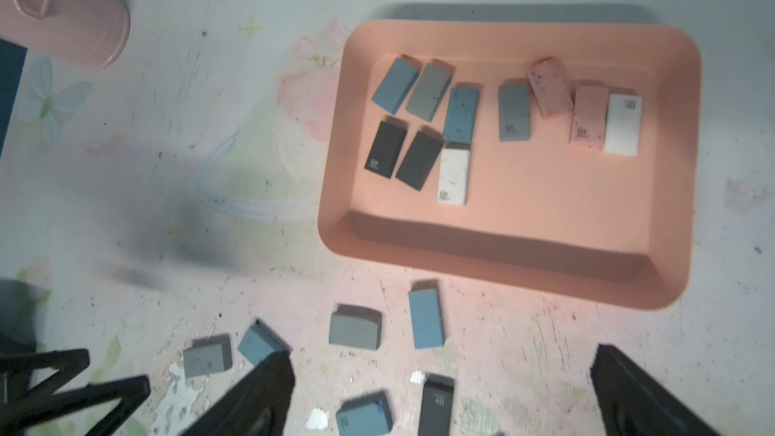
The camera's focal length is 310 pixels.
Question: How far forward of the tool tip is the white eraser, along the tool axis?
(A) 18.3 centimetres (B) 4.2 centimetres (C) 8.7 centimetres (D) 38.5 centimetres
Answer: A

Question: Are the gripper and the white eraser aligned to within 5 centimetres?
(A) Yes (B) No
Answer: A

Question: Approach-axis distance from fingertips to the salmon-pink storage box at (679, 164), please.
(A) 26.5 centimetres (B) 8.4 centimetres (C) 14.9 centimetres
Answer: C

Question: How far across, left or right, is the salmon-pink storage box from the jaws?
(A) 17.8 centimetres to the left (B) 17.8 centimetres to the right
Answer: B

